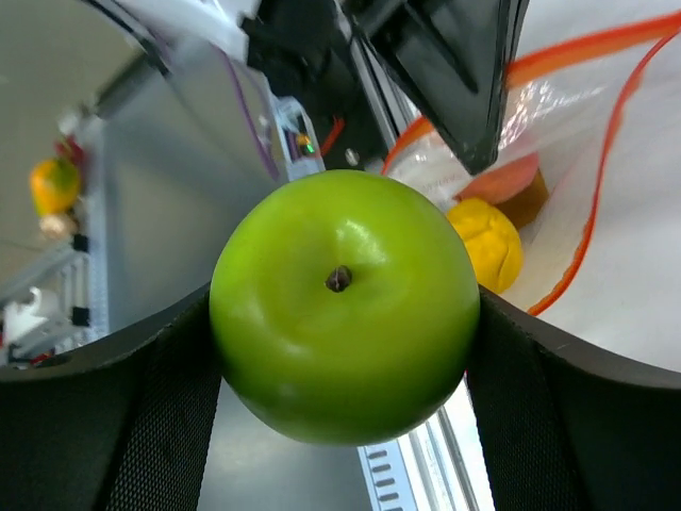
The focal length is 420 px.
Which is closer to where the photo was taken from, the spot at pixel (344, 330) or the spot at pixel (111, 233)? the spot at pixel (344, 330)
How far would I have to move to get from the spot at pixel (344, 330) to the spot at pixel (450, 103) in a straight line in centimeters? 14.3 cm
Looking at this photo, would you say the spot at pixel (450, 103) is nearer to the camera than the spot at pixel (230, 195)? True or false? true
How far off is the spot at pixel (264, 253) from whoever took this picture in centimeters? 10.9 cm
Which has more distance from the camera: the spot at pixel (89, 405) or the spot at pixel (580, 48)? the spot at pixel (580, 48)
How far off is the spot at pixel (89, 405) from the spot at pixel (264, 253) in centimeters? 5.3 cm
